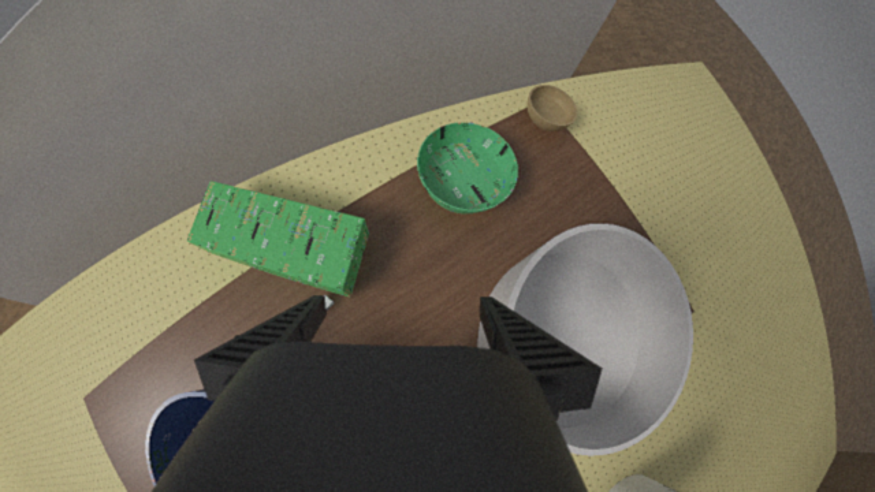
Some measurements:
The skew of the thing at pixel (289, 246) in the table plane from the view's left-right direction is 13°.
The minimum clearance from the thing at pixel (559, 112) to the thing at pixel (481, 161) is 6 centimeters.
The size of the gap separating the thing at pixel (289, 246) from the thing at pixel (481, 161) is 6 centimeters.
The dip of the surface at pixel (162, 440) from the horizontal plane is 90°.
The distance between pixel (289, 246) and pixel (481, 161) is 20 centimeters.
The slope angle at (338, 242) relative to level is 0°.
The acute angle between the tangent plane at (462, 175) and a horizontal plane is 0°.
